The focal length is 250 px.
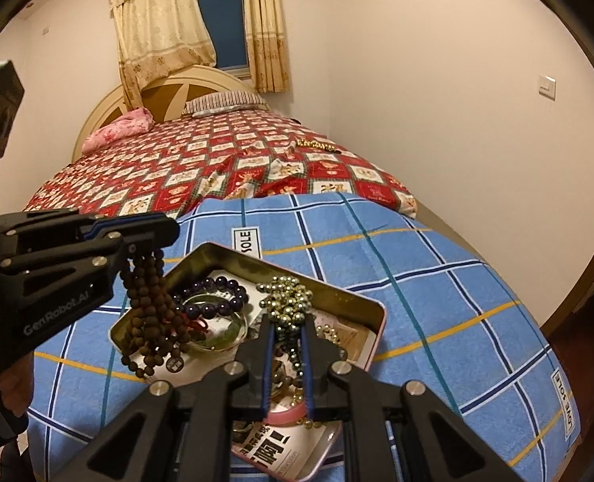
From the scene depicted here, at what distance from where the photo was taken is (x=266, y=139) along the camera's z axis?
2.560ft

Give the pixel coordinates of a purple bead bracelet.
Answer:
[216, 291]

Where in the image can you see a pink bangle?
(288, 416)

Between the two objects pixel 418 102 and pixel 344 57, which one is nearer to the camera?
pixel 418 102

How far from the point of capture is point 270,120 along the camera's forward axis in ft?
3.917

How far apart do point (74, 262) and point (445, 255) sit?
13.73 inches

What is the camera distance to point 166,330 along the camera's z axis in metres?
0.137

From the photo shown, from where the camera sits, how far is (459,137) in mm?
953

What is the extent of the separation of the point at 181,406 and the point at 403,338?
0.199 m

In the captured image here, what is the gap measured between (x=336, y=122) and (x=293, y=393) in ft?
7.707

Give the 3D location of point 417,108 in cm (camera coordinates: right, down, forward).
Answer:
(71.6, -78.9, 115.6)

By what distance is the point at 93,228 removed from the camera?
103 millimetres

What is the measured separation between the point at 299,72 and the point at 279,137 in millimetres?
1657

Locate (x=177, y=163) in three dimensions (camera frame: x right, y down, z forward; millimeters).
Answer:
(-358, -242, 648)

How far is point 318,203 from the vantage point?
363mm

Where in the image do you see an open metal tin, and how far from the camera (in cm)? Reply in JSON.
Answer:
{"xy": [371, 307], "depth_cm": 18.9}

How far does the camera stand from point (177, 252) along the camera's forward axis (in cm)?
29.2

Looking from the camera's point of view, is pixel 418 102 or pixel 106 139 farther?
pixel 106 139

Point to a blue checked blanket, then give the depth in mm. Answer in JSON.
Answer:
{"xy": [431, 275], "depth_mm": 247}

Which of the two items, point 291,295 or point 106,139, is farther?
point 106,139

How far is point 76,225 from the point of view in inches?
4.04
